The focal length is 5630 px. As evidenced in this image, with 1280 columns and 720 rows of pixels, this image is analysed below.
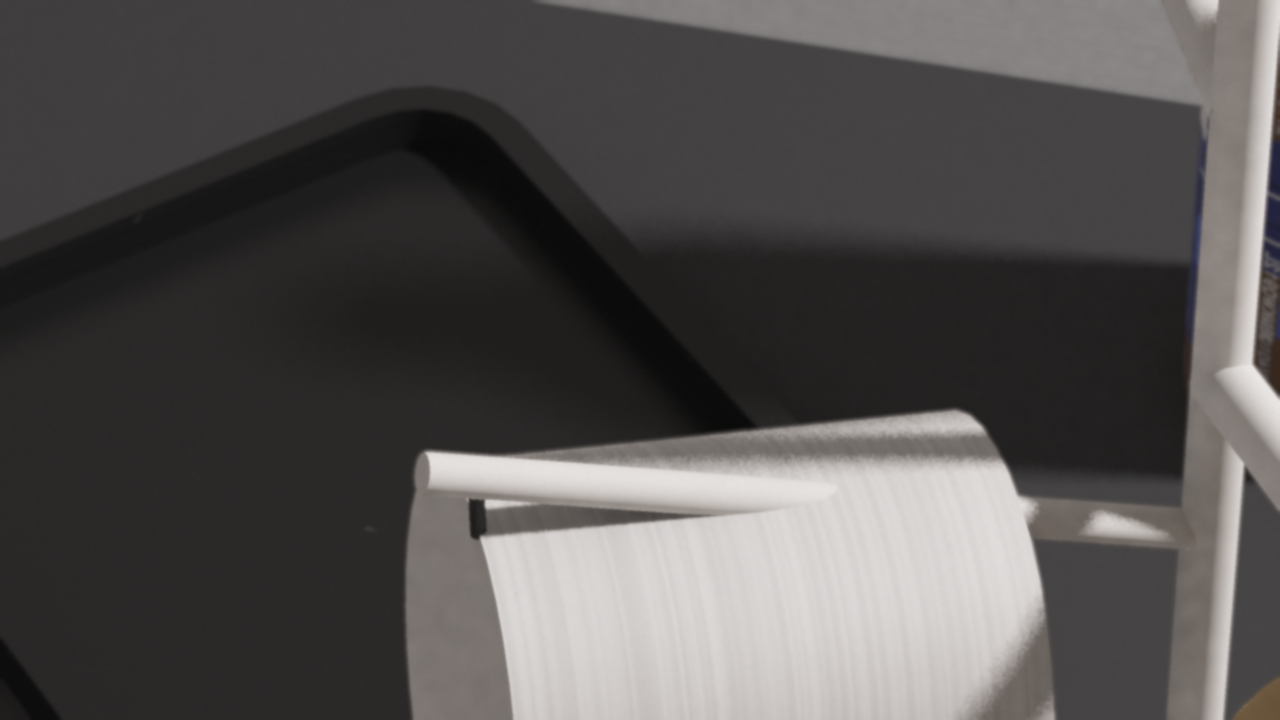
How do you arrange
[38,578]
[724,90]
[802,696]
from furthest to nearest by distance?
[724,90] → [38,578] → [802,696]

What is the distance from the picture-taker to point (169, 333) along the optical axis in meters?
1.236

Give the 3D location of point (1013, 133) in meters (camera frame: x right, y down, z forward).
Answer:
(0.085, -0.052, 1.286)

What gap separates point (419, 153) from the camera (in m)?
1.279

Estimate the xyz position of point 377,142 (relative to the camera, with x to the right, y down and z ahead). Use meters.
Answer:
(-0.060, -0.049, 1.276)

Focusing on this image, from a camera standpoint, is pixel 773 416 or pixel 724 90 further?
pixel 724 90

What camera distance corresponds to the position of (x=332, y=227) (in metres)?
1.261

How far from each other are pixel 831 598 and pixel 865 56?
0.472m

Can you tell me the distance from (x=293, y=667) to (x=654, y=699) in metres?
0.332

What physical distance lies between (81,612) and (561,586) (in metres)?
0.350

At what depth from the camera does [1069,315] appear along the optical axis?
4.071 feet

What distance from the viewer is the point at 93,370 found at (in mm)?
1228

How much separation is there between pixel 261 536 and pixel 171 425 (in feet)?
0.132

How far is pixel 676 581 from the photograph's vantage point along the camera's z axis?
2.769 ft

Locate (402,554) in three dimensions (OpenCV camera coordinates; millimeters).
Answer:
(-50, 41, 1185)

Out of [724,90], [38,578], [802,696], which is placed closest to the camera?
[802,696]

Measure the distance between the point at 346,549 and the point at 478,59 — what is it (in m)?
0.165

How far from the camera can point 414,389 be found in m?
1.222

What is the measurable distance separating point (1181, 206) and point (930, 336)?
0.235ft

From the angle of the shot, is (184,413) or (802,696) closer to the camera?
(802,696)

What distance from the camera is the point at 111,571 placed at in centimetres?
118.3

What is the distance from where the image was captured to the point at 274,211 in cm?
126.5

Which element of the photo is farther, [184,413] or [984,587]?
[184,413]
